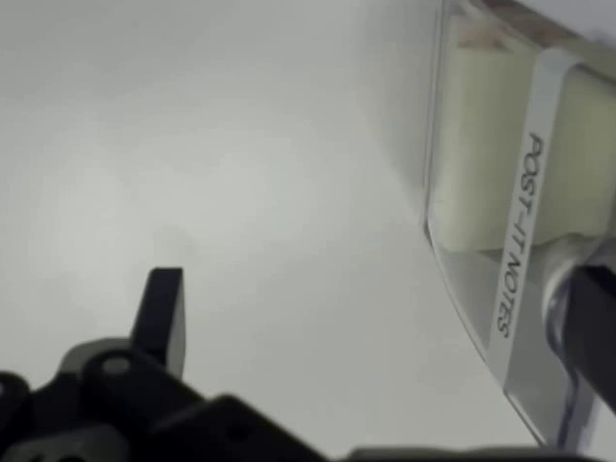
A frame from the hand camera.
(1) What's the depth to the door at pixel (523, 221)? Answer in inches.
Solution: Approx. 7.6 inches
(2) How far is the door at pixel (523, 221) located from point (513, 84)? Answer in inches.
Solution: Approx. 1.6 inches
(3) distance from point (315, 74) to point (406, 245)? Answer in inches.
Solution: Approx. 3.6 inches
